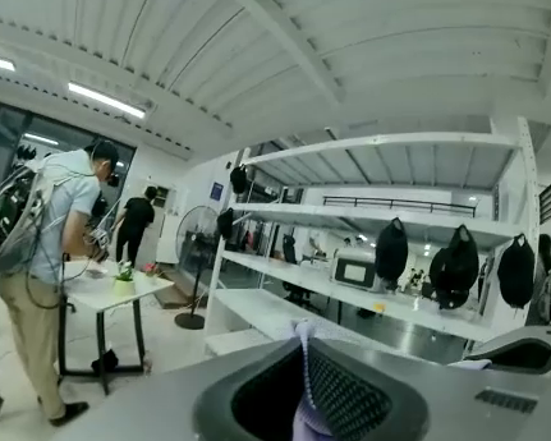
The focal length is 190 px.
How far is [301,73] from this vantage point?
170.1 cm

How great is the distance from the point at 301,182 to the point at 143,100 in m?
2.826

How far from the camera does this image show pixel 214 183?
4.818 metres

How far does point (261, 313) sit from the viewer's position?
130.3 cm

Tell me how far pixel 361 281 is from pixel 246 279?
11.341ft

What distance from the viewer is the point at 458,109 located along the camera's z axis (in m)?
1.083

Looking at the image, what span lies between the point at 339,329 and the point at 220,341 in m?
1.078

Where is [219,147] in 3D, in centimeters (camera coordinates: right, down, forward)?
(-106.0, -137.3, 354.9)

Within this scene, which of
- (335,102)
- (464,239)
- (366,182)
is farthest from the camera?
(335,102)

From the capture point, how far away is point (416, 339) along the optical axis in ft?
6.705

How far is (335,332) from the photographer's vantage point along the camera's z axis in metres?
1.176

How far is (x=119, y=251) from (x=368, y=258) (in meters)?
3.387

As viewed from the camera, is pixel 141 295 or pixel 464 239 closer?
pixel 464 239

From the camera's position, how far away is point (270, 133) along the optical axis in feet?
8.546

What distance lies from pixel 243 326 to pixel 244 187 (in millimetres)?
1563

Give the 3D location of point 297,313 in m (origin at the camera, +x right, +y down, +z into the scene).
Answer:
(0.167, 0.760, 1.443)

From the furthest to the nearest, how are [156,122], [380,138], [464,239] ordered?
[156,122], [380,138], [464,239]

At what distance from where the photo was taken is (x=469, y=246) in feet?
1.565

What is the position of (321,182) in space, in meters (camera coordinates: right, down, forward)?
(0.425, -0.367, 1.774)

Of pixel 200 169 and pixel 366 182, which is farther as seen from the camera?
pixel 200 169

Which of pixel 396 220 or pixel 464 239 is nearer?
pixel 464 239

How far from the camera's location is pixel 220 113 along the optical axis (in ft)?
8.935

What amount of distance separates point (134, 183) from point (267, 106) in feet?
9.955
